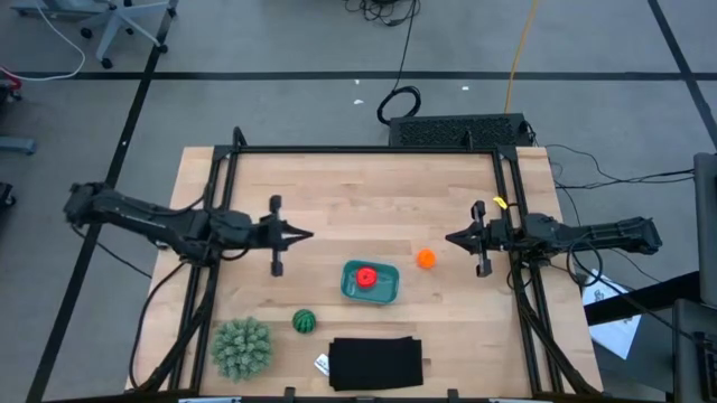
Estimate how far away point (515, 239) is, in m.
0.842
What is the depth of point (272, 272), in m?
0.783
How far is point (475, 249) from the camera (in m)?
0.839
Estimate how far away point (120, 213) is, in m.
0.713
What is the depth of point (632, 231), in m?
0.824
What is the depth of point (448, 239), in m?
0.863
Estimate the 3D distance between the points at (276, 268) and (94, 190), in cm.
41.8
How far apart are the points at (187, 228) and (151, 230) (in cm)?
17.2
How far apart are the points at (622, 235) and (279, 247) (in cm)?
79.1
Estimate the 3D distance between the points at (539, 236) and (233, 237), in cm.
63.7
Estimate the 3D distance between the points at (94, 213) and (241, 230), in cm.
30.9
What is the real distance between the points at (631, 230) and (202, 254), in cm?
104.3
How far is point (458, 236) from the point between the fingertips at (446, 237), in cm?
3.0
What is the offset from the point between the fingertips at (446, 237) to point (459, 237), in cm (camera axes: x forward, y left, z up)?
-1.1, -3.0, 0.1
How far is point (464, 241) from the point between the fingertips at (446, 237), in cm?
4.3
